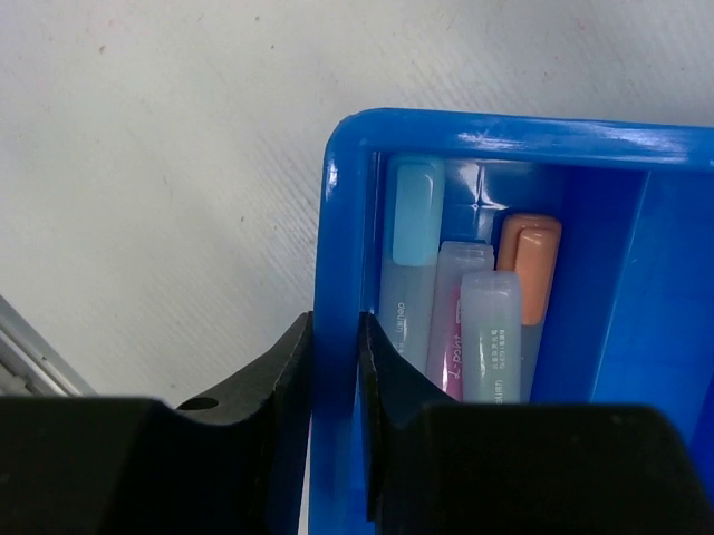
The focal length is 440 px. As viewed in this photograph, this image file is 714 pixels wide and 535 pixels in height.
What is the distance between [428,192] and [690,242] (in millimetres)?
123

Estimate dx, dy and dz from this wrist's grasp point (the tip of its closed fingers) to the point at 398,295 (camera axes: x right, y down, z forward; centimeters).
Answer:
(2.4, -0.8, 3.3)

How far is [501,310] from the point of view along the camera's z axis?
0.18m

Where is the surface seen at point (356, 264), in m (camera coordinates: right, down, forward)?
(0.000, -0.003, 0.127)

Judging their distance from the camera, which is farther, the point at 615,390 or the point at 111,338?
the point at 111,338

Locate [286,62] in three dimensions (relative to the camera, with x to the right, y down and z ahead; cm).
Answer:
(-3.1, -9.1, 18.6)

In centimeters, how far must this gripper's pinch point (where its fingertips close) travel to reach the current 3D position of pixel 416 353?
5.4

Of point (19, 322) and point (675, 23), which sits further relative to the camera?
point (19, 322)

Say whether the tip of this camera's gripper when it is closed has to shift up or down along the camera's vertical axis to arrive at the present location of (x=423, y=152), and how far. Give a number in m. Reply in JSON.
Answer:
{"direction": "up", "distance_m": 0.050}

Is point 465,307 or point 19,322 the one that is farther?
point 19,322

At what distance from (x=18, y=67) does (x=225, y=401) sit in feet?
0.70

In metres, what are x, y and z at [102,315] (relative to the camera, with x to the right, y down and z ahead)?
(-0.135, 0.022, 0.229)

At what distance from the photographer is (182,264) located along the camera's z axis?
217mm

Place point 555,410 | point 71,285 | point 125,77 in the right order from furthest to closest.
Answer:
point 71,285 → point 125,77 → point 555,410

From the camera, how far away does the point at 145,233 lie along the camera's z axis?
8.43 inches

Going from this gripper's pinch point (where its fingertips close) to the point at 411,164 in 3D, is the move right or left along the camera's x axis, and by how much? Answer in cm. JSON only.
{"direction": "right", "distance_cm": 2.6}

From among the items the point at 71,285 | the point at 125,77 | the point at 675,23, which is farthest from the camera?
the point at 71,285

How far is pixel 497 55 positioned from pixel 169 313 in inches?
7.72

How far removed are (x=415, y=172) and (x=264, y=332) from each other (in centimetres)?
11.4

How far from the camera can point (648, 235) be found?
0.19 metres

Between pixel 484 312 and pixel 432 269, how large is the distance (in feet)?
0.09

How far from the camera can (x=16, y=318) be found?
23.6 centimetres

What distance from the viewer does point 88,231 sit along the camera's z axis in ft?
0.71

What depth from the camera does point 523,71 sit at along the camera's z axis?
17.9 cm

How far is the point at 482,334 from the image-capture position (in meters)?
0.18

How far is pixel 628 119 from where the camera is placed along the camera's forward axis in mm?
181

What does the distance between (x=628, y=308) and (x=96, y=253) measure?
25.9 centimetres
